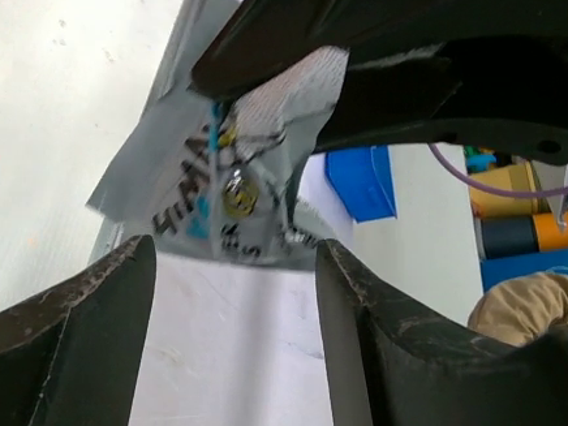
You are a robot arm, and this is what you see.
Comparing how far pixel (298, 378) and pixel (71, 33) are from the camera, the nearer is pixel (71, 33).
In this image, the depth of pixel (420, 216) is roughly 220.5 centimeters.
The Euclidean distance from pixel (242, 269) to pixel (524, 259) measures 222.8 centimeters.
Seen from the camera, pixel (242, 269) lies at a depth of 60.6 centimeters.
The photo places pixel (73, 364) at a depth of 8.3 centimeters.
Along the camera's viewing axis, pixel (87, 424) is 9.0 centimeters out.
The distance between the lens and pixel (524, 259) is 248.9 centimeters.
